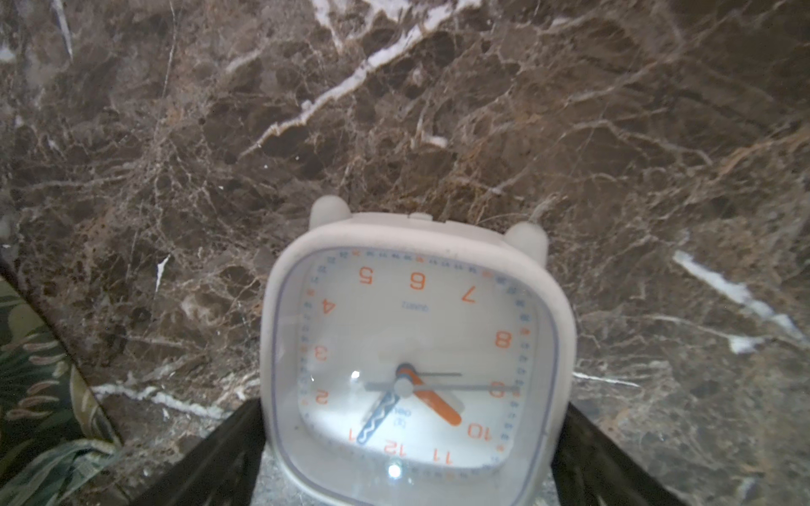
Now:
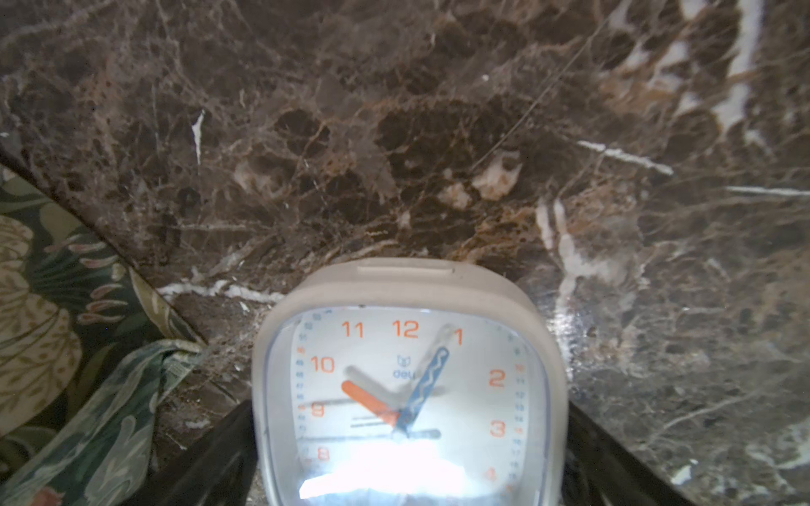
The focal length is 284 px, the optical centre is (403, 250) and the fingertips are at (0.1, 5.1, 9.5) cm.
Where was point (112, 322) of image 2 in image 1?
[38, 418]
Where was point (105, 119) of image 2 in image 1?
[92, 248]
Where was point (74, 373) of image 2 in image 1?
out of view
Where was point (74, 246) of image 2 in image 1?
[29, 345]
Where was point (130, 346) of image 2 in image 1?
[46, 444]
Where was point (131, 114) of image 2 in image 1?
[113, 248]
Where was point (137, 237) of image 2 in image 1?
[88, 340]
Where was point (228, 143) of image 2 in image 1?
[183, 280]
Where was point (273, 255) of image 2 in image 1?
[199, 371]
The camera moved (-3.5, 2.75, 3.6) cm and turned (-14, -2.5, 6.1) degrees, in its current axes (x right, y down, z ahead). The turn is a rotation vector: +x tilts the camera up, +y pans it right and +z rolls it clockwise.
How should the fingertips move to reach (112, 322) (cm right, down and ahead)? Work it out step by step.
Match in image 1: (38, 418)
Lens distortion: small, but non-square pixels can throw off triangulation
Depth ≈ 12.2 cm
Right of the camera ≈ -12.5 cm
Down from the camera ≈ 2.9 cm
From the fingertips = (right, down, depth) - fingertips = (-12.5, 2.9, 12.2) - (0.1, 5.1, 9.5) = (-12.6, -2.2, 2.7) cm
Between the fingers? no
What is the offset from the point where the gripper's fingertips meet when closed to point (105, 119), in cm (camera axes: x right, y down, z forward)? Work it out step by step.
Match in image 1: (92, 248)
Lens distortion: small, but non-square pixels can throw off triangulation
Depth ≈ 10.9 cm
Right of the camera ≈ -11.5 cm
Down from the camera ≈ -4.7 cm
From the fingertips = (right, down, depth) - fingertips = (-11.5, -4.7, 10.9) - (0.1, 5.1, 9.5) = (-11.6, -9.8, 1.4) cm
Between the fingers? no
